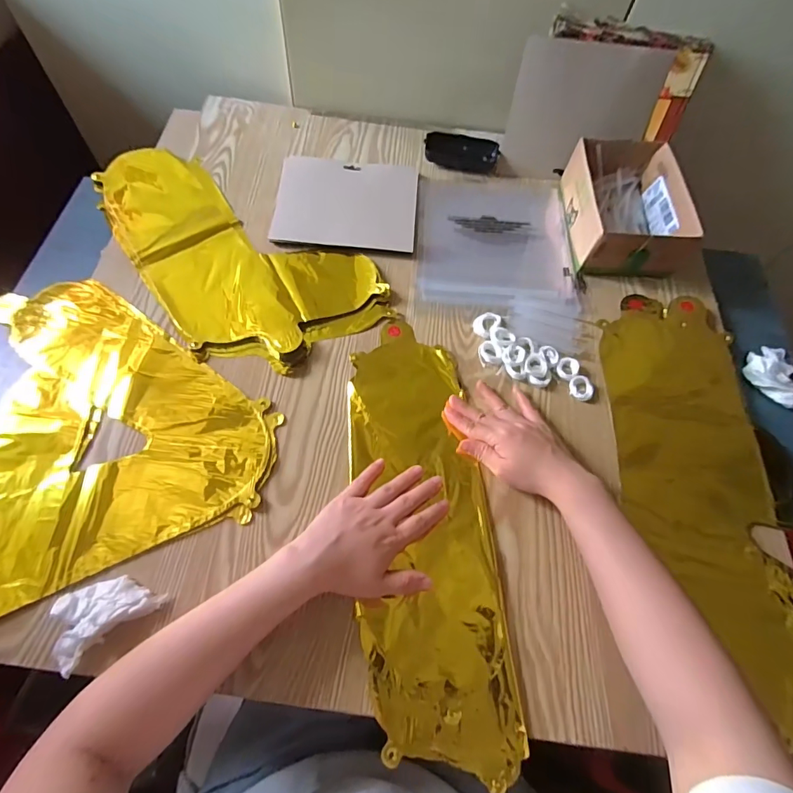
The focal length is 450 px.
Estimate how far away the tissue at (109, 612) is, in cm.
38.0
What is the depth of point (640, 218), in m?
0.562
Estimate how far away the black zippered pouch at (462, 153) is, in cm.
67.4
